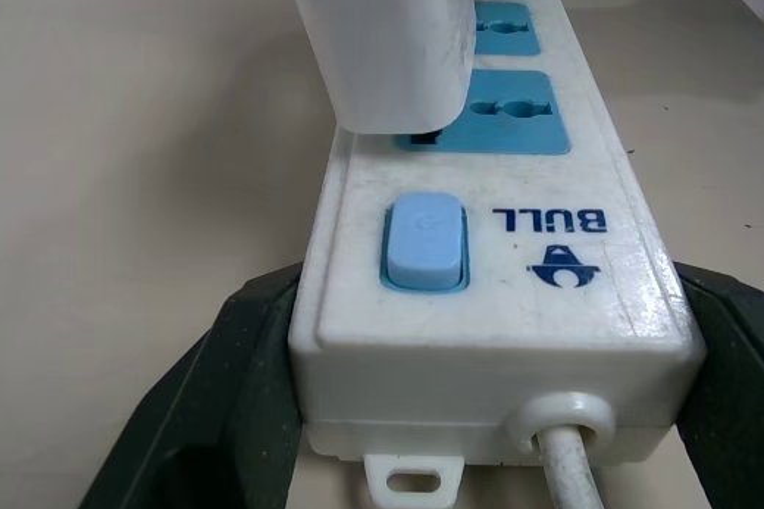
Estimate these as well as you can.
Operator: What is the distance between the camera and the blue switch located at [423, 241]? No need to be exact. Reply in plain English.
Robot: The depth is 9 cm.
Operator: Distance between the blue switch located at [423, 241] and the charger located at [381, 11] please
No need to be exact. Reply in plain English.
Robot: Estimated: 3 cm.
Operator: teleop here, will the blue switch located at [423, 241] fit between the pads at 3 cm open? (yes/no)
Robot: yes
